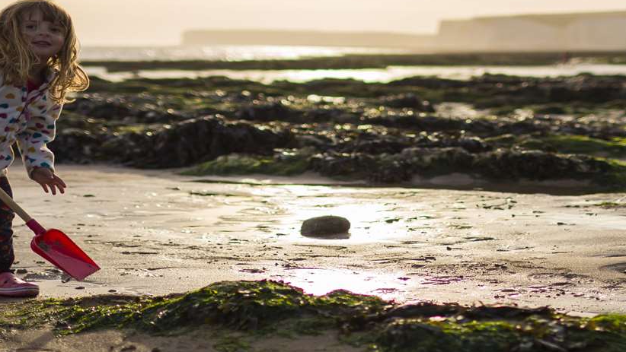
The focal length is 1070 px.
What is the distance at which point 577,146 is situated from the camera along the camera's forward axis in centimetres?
1126

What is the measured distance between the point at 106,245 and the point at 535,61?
186 ft

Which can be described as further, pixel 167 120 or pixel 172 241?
pixel 167 120

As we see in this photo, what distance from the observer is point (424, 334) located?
11.3 feet

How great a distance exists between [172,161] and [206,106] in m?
8.07

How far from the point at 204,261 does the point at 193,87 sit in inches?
958

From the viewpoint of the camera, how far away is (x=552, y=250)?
18.2 feet

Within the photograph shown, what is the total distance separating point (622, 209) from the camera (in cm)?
729

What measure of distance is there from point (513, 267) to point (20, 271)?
236cm

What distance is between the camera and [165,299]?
408 centimetres

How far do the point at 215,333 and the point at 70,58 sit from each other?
1.67 metres

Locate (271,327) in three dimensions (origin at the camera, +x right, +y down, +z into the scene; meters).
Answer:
(-0.14, 0.53, 3.75)

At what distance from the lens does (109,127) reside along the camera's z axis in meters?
14.0

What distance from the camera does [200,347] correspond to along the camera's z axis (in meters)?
3.65

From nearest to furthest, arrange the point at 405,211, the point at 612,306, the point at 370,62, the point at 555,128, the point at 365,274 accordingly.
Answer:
1. the point at 612,306
2. the point at 365,274
3. the point at 405,211
4. the point at 555,128
5. the point at 370,62

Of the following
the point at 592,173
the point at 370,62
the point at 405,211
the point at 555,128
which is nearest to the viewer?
the point at 405,211

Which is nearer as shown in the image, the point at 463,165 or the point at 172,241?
the point at 172,241

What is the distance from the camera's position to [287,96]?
2426cm

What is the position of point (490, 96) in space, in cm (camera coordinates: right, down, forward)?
(381, -170, 2269)

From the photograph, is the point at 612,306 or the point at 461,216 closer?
the point at 612,306

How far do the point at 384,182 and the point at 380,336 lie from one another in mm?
5663

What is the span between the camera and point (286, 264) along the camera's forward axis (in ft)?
17.3

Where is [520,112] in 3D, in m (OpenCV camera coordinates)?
(3.66, -1.12, 18.61)
